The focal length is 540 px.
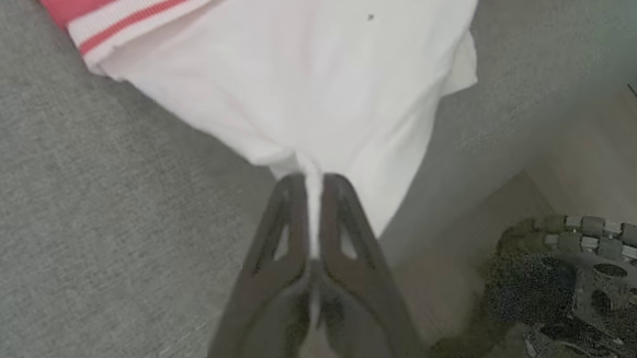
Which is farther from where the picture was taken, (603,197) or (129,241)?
(603,197)

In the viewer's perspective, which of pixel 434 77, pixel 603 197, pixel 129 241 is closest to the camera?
pixel 434 77

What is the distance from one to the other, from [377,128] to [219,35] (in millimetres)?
53

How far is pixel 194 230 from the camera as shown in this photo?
7.15 inches

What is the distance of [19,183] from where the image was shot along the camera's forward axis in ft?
0.513

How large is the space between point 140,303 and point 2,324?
0.039 m

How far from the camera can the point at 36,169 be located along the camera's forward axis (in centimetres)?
15.9

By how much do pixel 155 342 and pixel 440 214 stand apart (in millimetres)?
132

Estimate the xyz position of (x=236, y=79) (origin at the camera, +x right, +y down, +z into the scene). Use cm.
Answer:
(-2.1, -2.5, 13.5)

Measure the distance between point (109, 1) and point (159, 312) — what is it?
99 mm

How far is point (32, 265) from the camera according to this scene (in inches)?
6.14

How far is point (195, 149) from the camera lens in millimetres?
183

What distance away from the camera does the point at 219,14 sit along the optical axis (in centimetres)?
14.9

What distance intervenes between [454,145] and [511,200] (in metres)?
0.511

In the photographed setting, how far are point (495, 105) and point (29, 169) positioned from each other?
20.3cm

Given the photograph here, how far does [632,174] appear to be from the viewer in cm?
84.5

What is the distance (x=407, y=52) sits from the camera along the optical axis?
5.57 inches

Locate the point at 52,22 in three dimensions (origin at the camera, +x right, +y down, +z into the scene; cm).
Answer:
(-8.5, -5.0, 16.6)

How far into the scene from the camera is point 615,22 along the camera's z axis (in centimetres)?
32.1

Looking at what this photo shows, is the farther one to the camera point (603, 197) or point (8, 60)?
point (603, 197)

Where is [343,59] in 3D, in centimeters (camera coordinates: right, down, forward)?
(0.7, -3.1, 13.7)

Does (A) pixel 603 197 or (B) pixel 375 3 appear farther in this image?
(A) pixel 603 197

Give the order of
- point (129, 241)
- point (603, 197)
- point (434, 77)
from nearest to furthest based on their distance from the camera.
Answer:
point (434, 77)
point (129, 241)
point (603, 197)
